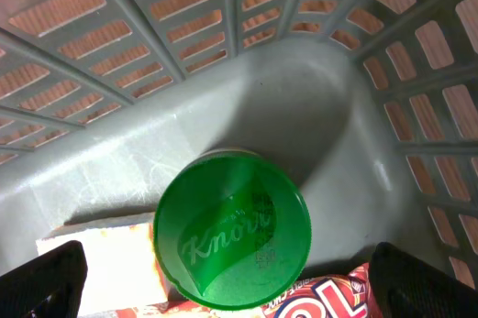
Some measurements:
**Question:** Would a block dropped immediately to the image-right of the red snack packet at pixel (333, 296) crowd the space between the red snack packet at pixel (333, 296) and the green cap at pixel (231, 223)?
A: no
B: yes
**Answer:** A

**Question:** Compared with the green cap at pixel (231, 223), does the red snack packet at pixel (333, 296) need the focus ring turned more toward infinity?
A: yes
B: no
**Answer:** A

**Question:** Gust hitting the red snack packet at pixel (333, 296) on its centre-facing side: would it move left or right in the photo?
A: left
B: right
**Answer:** B

**Question:** Someone says the red snack packet at pixel (333, 296) is nearer to the camera than the green cap at pixel (231, 223). Are they right?
A: yes
B: no
**Answer:** B

